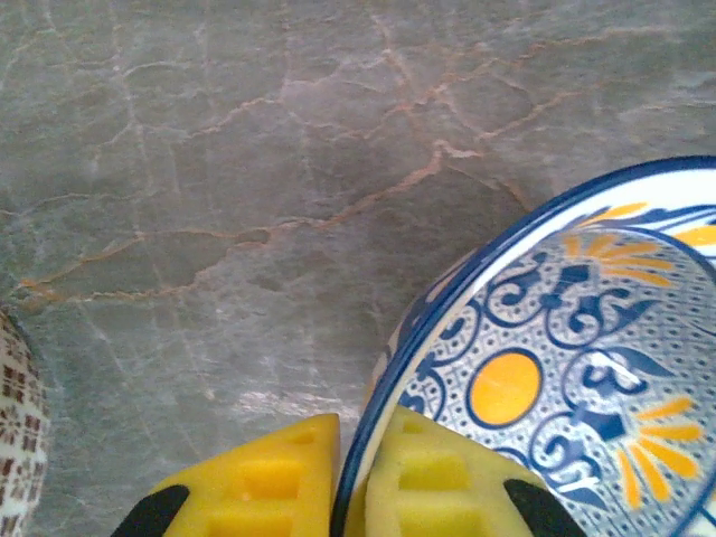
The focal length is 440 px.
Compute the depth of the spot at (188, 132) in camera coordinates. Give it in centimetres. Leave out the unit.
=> 12.1
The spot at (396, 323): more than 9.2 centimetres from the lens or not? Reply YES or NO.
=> YES
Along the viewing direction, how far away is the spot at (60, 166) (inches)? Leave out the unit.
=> 4.8
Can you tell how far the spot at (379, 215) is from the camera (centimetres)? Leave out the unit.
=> 12.7
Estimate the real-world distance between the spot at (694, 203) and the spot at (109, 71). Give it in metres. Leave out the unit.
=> 0.142
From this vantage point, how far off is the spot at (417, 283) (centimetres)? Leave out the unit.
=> 13.1
